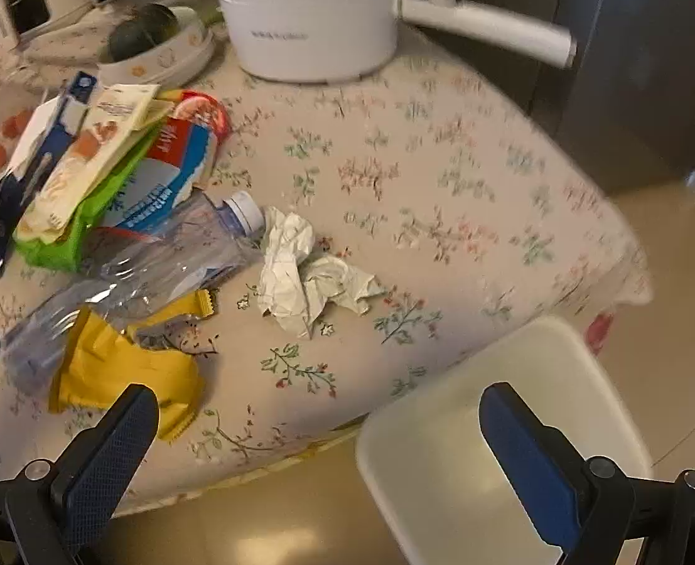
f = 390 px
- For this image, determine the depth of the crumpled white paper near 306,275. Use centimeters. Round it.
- 25 cm
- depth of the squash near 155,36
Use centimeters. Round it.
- 37 cm
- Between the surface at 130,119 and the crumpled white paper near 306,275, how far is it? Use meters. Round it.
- 0.18 m
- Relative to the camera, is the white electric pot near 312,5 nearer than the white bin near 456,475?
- nope
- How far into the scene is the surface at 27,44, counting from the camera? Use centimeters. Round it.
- 40 cm
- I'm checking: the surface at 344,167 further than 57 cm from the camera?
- nope
